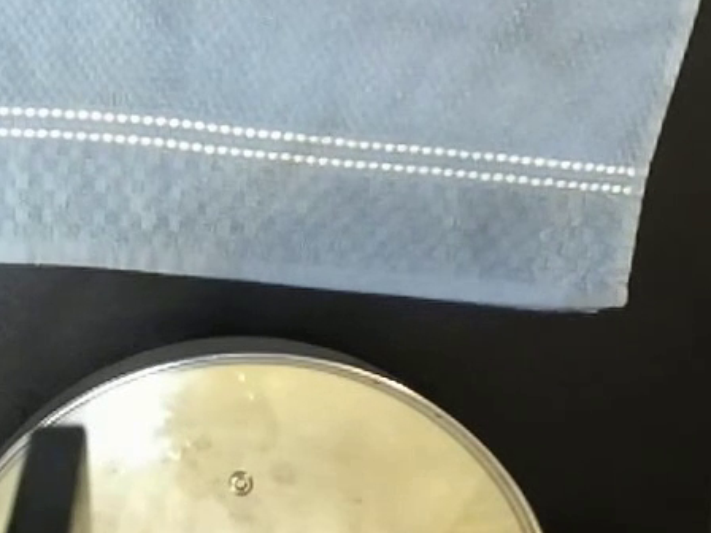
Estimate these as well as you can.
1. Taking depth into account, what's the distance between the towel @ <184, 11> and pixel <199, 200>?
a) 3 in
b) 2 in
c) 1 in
a)
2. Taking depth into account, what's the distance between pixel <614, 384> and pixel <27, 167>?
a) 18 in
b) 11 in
b)
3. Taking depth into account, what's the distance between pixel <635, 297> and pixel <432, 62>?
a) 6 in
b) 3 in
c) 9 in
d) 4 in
a)
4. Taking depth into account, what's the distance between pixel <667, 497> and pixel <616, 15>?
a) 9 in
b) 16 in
a)
